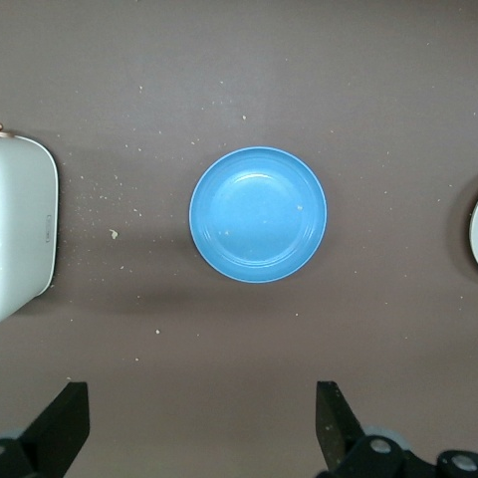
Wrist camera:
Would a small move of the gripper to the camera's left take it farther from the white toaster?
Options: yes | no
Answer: no
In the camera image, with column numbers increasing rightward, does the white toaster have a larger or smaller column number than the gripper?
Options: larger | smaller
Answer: smaller
